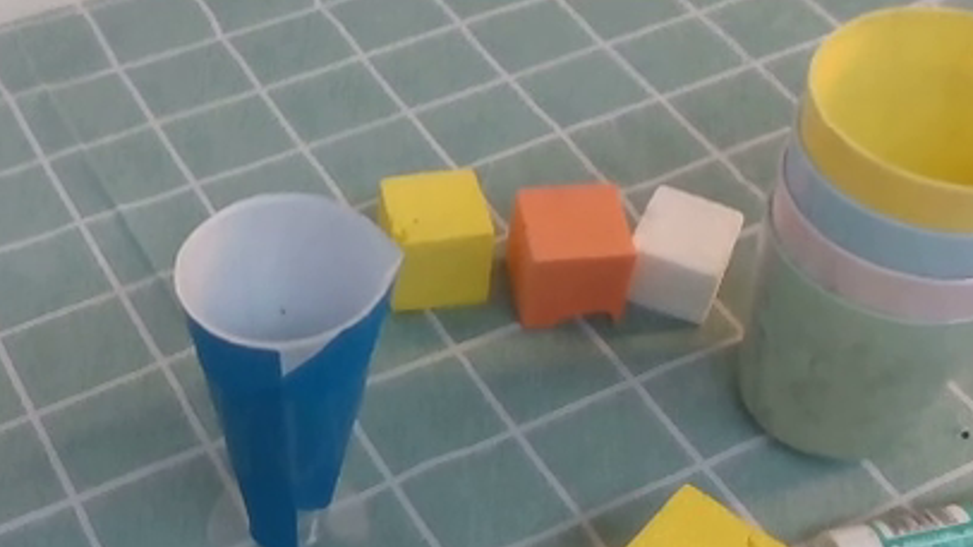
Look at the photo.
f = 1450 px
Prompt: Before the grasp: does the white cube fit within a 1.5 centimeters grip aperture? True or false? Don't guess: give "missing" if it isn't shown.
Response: False.

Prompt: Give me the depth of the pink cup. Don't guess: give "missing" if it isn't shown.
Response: Approx. 40.3 centimeters.

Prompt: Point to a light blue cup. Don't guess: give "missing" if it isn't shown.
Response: (895, 233)

